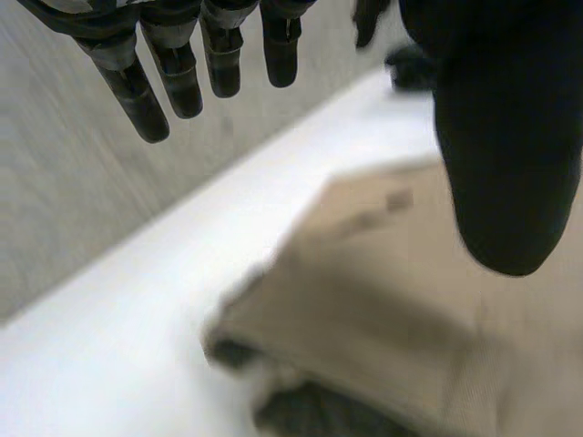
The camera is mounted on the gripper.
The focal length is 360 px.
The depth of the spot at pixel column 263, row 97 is 717 millimetres.
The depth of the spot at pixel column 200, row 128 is 649 millimetres.
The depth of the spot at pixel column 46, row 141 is 515 millimetres.
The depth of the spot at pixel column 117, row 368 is 320 millimetres.
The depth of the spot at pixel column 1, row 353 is 448 millimetres.
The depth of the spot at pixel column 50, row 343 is 415 millimetres.
